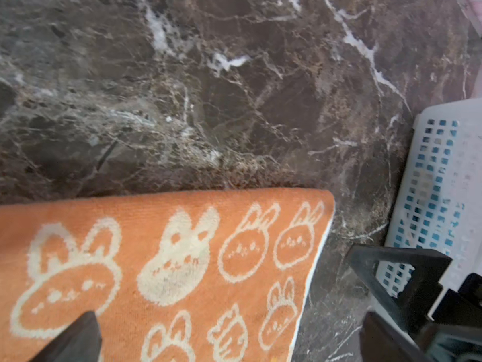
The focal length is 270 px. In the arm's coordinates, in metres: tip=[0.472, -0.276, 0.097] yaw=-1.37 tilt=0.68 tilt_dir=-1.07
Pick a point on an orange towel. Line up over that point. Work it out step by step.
Orange towel: at (190, 269)
Where the gripper would land: (144, 242)
Gap right in the image ≈ 0.030 m
Gap up in the image ≈ -0.032 m
Image right, in the arm's axes = (cos(yaw), sin(yaw)) = (cos(-1.37), sin(-1.37)) = (0.199, -0.980)
Image up, in the arm's axes = (-sin(yaw), cos(yaw)) = (0.980, 0.199)
Move = gap right × image right + gap up × image up = 0.030 × (0.199, -0.980) + (-0.032) × (0.980, 0.199) = (-0.025, -0.036) m
Goal = tip + move = (0.472, -0.276) + (-0.025, -0.036) = (0.447, -0.312) m
Distance to move = √((-0.025)² + (-0.036)²) = 0.044 m
Already lined up (within 0.02 m)? 0.044 ≥ 0.02, so no
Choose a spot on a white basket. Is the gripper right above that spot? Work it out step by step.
White basket: at (479, 140)
Where the gripper would land: (144, 242)
Gap right in the image ≈ 0.350 m
Gap up in the image ≈ 0.026 m
Image right, in the arm's axes = (cos(yaw), sin(yaw)) = (cos(-1.37), sin(-1.37)) = (0.199, -0.980)
Image up, in the arm's axes = (-sin(yaw), cos(yaw)) = (0.980, 0.199)
Move = gap right × image right + gap up × image up = 0.350 × (0.199, -0.980) + 0.026 × (0.980, 0.199) = (0.095, -0.338) m
Goal = tip + move = (0.472, -0.276) + (0.095, -0.338) = (0.567, -0.614) m
Distance to move = √(0.095² + (-0.338)²) = 0.351 m
Lined up (within 0.02 m)? 0.351 ≥ 0.02, so no
